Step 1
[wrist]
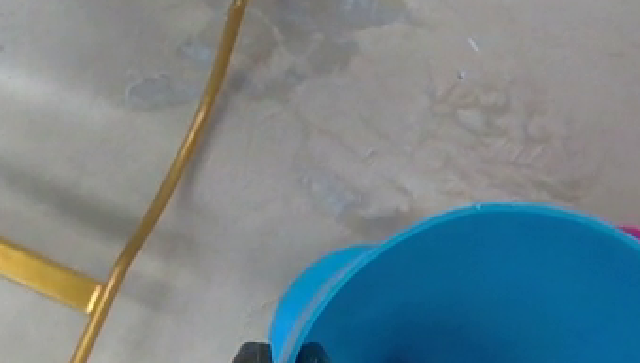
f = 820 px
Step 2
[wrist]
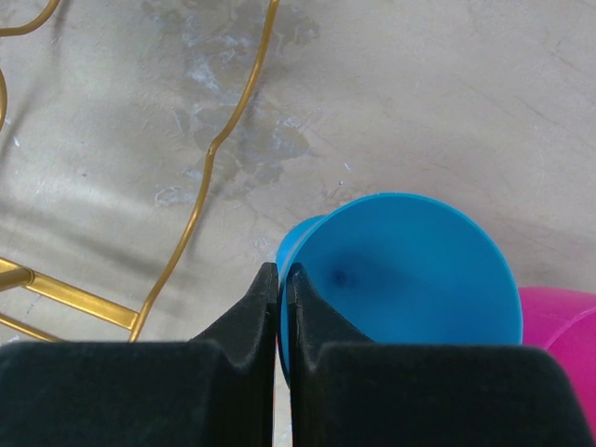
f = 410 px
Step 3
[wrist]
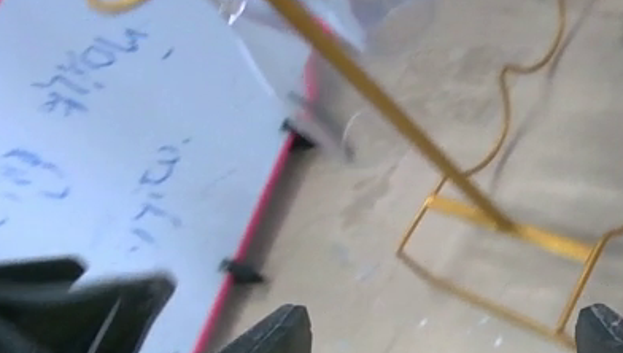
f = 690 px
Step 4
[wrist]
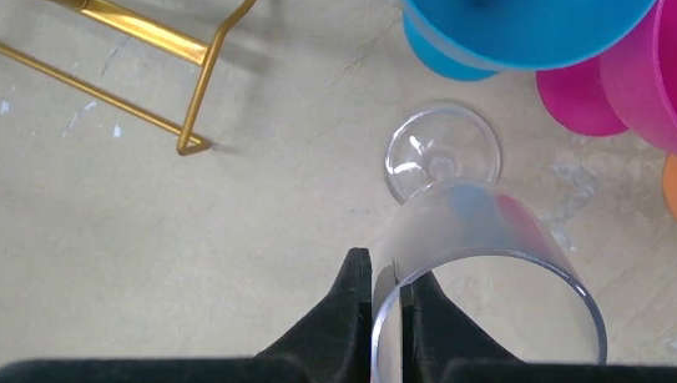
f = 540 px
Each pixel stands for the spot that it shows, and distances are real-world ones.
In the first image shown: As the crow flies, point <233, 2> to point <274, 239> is 9.4 cm.
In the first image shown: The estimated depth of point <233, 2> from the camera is 32.9 cm.
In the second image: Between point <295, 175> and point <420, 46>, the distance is 13.3 cm.
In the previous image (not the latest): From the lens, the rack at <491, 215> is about 44.8 cm away.
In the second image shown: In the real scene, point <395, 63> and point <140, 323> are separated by 25.0 cm, point to point.
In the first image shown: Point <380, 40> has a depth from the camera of 33.5 cm.
